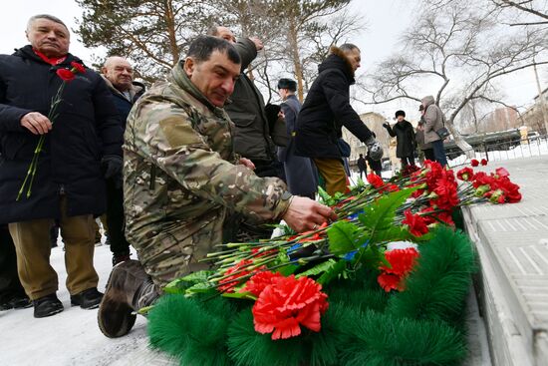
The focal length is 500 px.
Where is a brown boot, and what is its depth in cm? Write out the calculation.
Pixel: (125, 298)
Edges: (107, 336), (140, 264)
Size in pixels = sqrt((140 - 107)**2 + (336 - 264)**2) = 79 px
Actual size ~ 25.6 cm
Depth = focal length * actual size / size in pixels = 500 * 25.6 / 79 = 162.0 cm
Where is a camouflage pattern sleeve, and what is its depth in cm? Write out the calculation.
Pixel: (205, 165)
Edges: (139, 109), (279, 216)
Size in pixels = sqrt((279 - 139)**2 + (216 - 109)**2) = 176 px
Actual size ~ 48.3 cm
Depth = focal length * actual size / size in pixels = 500 * 48.3 / 176 = 137.2 cm
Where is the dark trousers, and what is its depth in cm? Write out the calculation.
Pixel: (116, 218)
Edges: (112, 179), (120, 253)
Size in pixels = sqrt((120 - 112)**2 + (253 - 179)**2) = 74 px
Actual size ~ 40.4 cm
Depth = focal length * actual size / size in pixels = 500 * 40.4 / 74 = 273.0 cm
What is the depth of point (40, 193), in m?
2.078
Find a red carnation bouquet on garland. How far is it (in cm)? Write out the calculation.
Pixel: (344, 244)
Edges: (167, 292), (505, 173)
Size in pixels = sqrt((505 - 167)**2 + (292 - 173)**2) = 358 px
Actual size ~ 86.9 cm
Depth = focal length * actual size / size in pixels = 500 * 86.9 / 358 = 121.4 cm
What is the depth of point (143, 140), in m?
1.461
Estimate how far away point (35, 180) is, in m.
2.091
